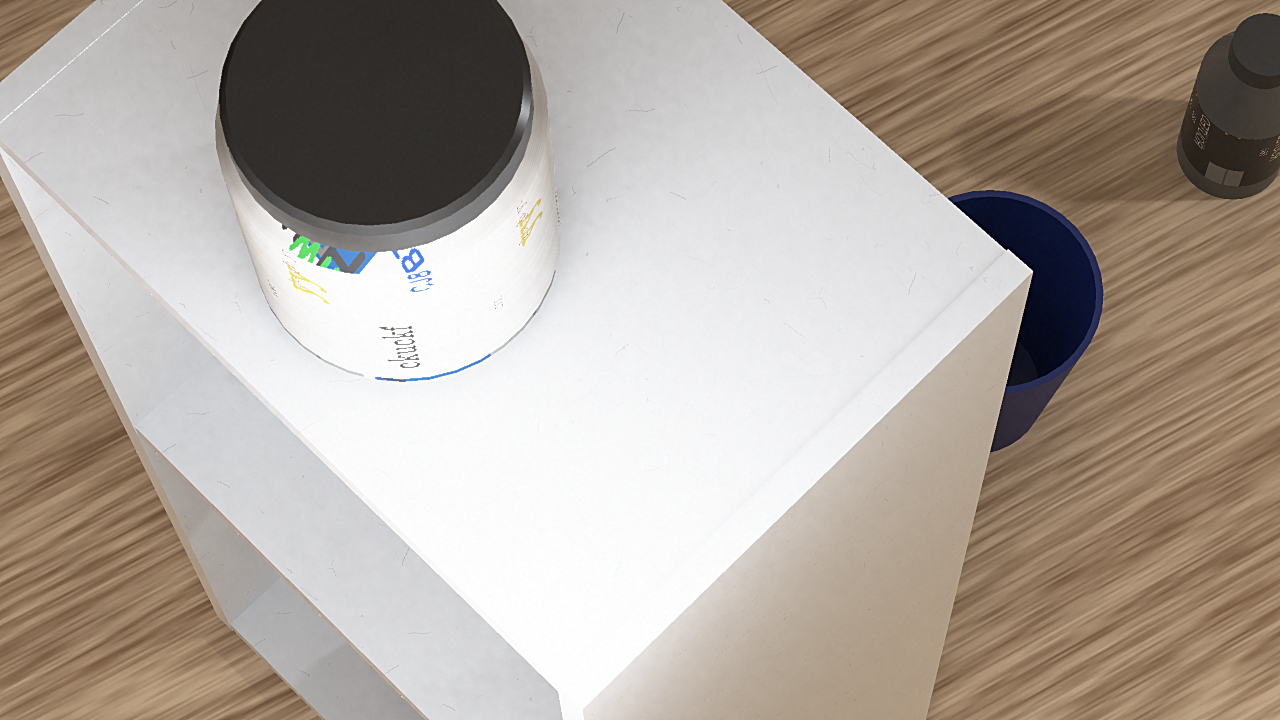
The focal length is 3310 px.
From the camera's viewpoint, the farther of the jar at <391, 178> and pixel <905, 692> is pixel <905, 692>.
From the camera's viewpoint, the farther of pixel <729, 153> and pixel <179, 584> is pixel <179, 584>.
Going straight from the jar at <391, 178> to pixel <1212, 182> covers 2.4 feet.
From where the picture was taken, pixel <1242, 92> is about 4.7 feet away.
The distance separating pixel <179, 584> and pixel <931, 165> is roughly 1.3 feet.
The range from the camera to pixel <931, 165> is 5.0 feet.
